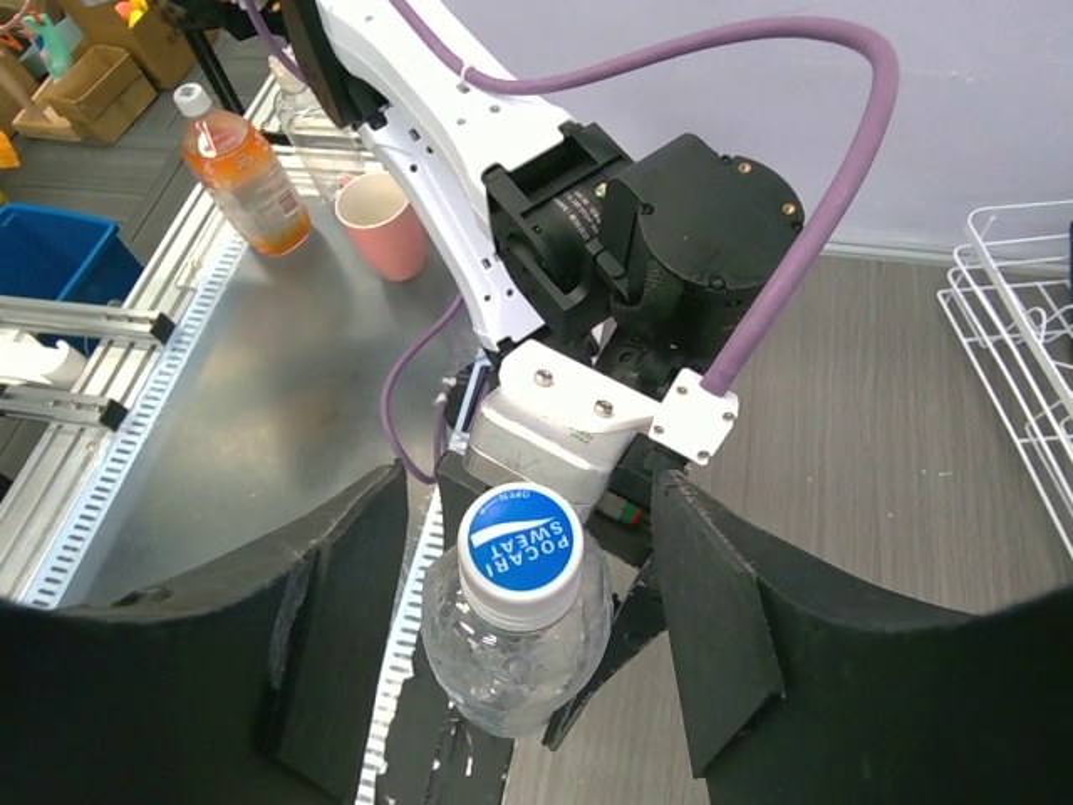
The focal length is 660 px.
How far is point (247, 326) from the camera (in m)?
0.77
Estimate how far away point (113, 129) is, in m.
2.27
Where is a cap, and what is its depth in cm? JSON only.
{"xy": [520, 535], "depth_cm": 14.8}
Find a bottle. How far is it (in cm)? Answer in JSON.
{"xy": [232, 160], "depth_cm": 68.9}
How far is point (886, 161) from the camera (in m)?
0.68
